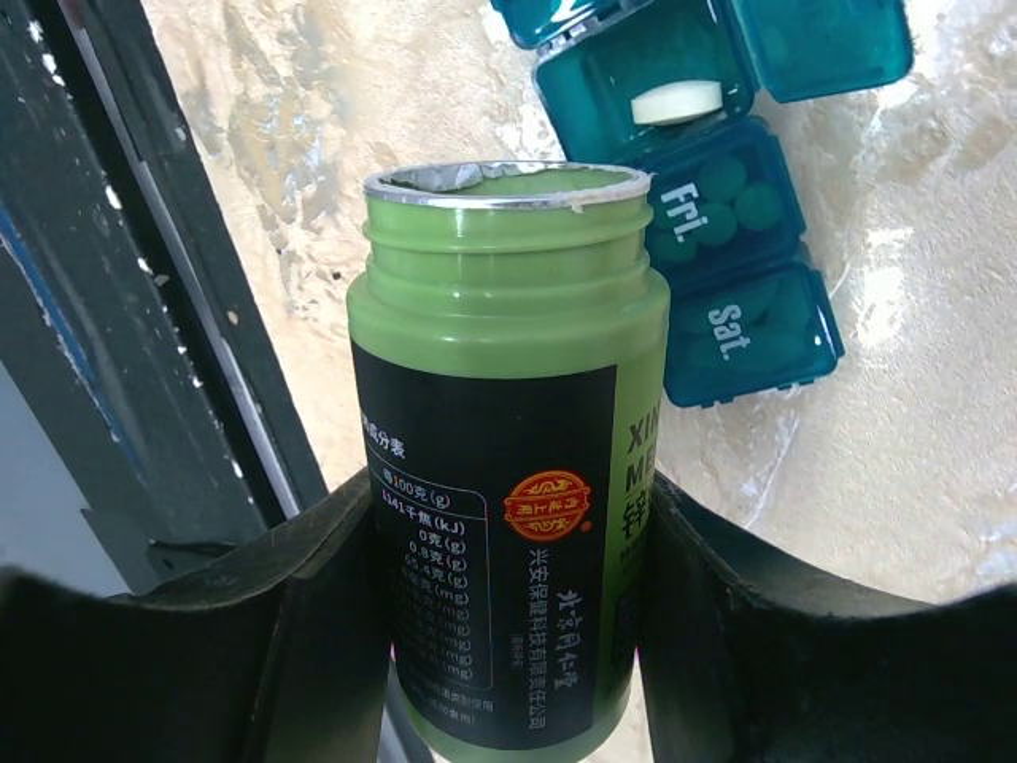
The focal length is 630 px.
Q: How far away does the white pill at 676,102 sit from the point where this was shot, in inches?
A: 5.1 inches
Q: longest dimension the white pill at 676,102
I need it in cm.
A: 1.8 centimeters
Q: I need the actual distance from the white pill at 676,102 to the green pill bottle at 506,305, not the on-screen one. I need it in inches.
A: 3.2 inches
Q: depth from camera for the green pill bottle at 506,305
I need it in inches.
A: 3.0 inches
